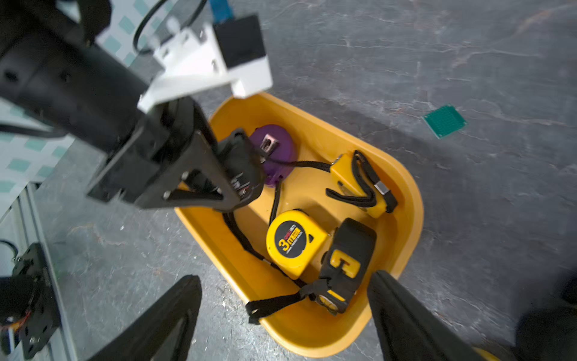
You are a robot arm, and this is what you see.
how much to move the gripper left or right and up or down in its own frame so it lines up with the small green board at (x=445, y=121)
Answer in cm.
Aligning the claw with the small green board at (x=445, y=121) in the gripper frame takes 17.4 cm to the right and 3.9 cm up.
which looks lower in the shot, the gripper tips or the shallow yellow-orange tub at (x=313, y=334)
In the shot, the shallow yellow-orange tub at (x=313, y=334) appears lower than the gripper tips.
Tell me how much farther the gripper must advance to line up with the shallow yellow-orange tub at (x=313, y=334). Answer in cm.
Roughly 2.9 cm ahead of the tips.
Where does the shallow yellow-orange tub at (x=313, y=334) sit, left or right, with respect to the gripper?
Going by the photo, right.
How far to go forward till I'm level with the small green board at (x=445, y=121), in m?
About 0.159 m, forward only.
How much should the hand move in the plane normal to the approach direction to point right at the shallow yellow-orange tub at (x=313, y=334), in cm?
The in-plane displacement from the gripper axis to the shallow yellow-orange tub at (x=313, y=334) amounts to 2.3 cm to the right and 9.0 cm down.
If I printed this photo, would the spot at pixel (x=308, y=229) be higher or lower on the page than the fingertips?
The spot at pixel (x=308, y=229) is higher in the photo.
